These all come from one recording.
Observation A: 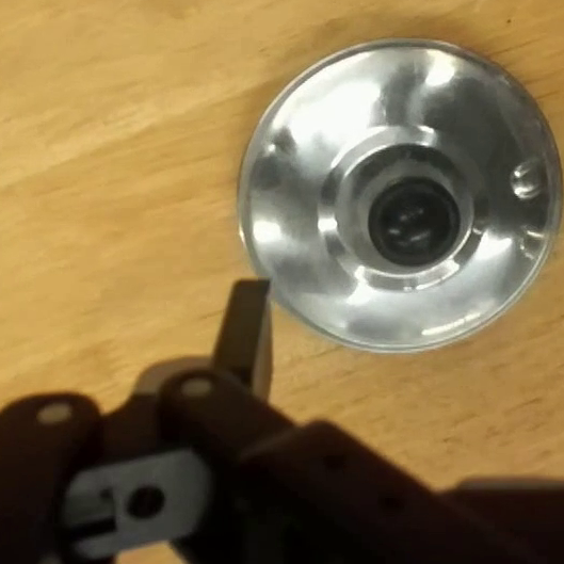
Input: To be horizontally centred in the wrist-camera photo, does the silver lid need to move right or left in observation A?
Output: Left.
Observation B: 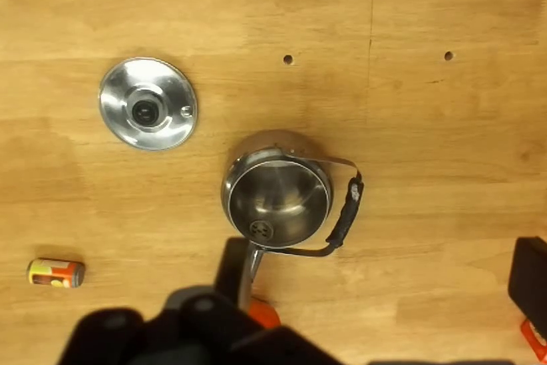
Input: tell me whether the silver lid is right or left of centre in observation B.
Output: Left.
